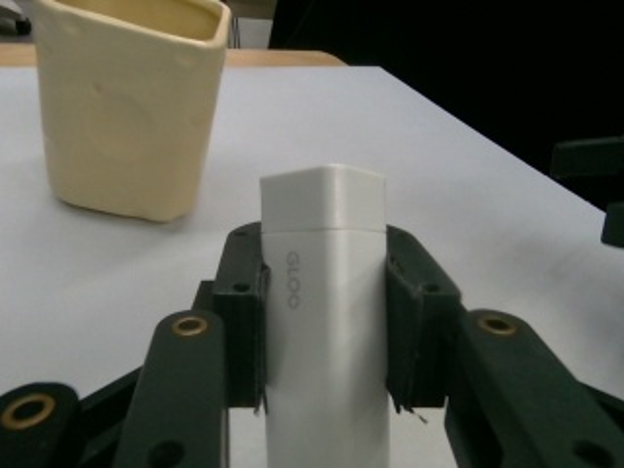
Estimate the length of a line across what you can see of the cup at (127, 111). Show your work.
Actual span ~ 8.1 cm
Edge pixels: (41, 111), (213, 111)
Apparent span = 213 - 41 = 172 px
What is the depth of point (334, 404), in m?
0.080
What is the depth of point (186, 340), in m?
0.067
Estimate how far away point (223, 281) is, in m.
0.081
